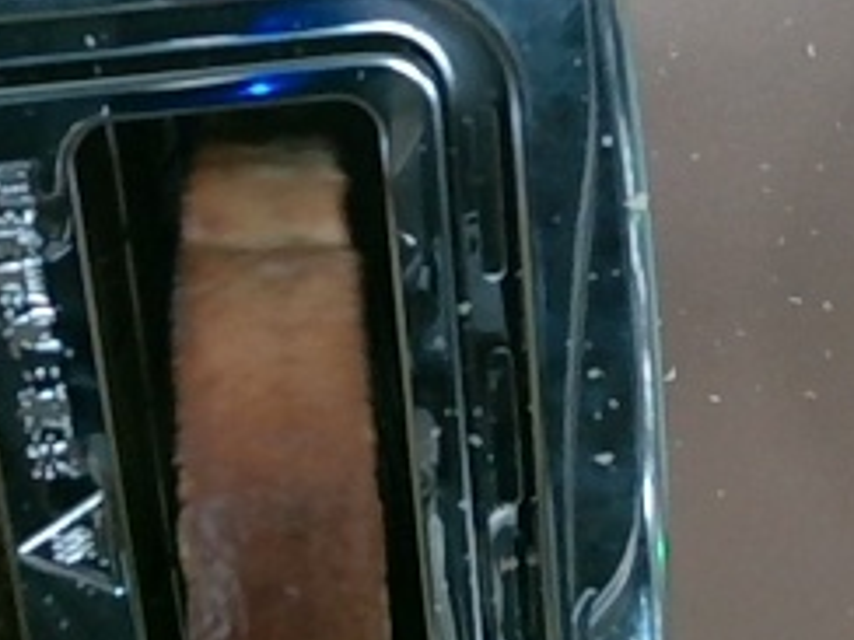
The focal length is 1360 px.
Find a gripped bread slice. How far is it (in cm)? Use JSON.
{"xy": [271, 337], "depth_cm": 13.6}
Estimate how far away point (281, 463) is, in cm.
13.0
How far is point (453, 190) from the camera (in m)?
0.162
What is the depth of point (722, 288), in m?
0.362
